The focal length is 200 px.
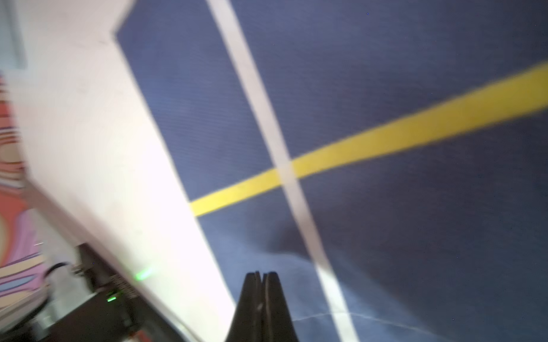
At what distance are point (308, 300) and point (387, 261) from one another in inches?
2.13

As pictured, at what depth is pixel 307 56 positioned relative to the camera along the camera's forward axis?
0.086 m

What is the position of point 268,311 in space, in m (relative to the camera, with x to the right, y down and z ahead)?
(-0.002, 0.046, 0.070)

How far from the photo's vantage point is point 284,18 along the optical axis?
3.37 inches

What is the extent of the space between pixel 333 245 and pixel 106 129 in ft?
0.683

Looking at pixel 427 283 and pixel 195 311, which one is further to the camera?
pixel 195 311

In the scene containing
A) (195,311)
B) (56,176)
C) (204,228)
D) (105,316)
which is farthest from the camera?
(56,176)

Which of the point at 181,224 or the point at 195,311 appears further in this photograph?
the point at 195,311

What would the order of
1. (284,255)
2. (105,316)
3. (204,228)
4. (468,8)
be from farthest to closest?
(105,316) > (204,228) > (284,255) > (468,8)

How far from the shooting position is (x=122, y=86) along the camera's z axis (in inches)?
5.91

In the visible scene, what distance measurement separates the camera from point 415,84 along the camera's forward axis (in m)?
0.075

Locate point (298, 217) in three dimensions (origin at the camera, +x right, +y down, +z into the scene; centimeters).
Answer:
(1.3, 2.4, 11.0)

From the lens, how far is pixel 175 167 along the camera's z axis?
0.478 ft

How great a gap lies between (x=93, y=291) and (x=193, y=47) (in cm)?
31.8

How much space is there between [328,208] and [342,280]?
0.039 meters

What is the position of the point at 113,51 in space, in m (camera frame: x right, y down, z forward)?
(-0.120, -0.083, 0.145)

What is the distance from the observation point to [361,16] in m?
0.075

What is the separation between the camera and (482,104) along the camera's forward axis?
6.9 cm

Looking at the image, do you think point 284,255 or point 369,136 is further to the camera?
point 284,255

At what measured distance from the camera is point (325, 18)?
0.079m

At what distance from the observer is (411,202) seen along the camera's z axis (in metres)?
0.084

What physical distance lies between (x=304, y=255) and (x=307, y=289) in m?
0.021

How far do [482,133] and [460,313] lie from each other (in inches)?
2.80
